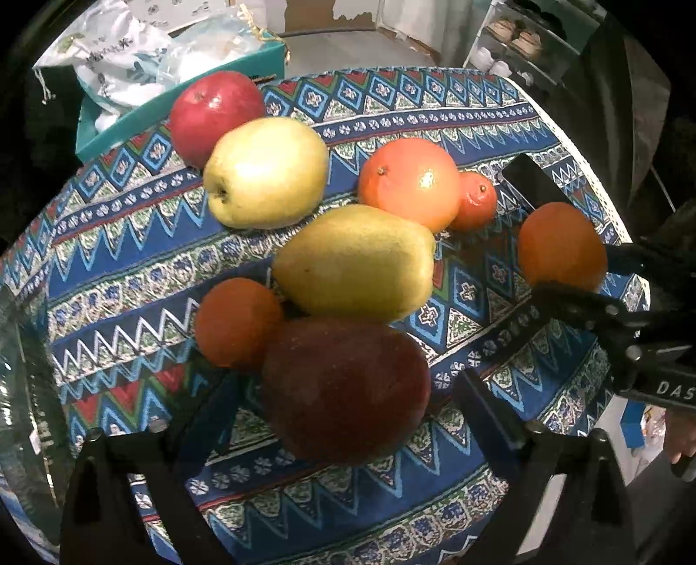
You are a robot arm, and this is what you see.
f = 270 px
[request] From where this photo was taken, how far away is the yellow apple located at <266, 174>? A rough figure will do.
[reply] 0.12 meters
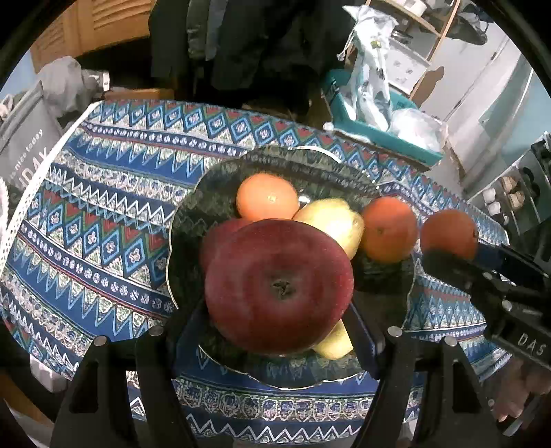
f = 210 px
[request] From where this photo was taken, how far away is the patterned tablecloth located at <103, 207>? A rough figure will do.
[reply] 0.20 meters
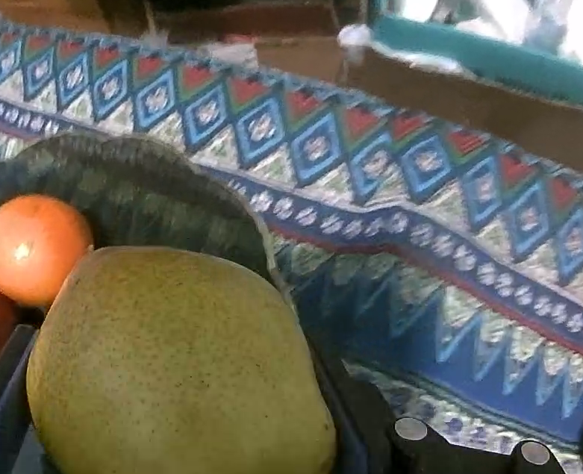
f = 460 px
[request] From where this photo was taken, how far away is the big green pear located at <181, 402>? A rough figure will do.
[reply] 0.07 meters
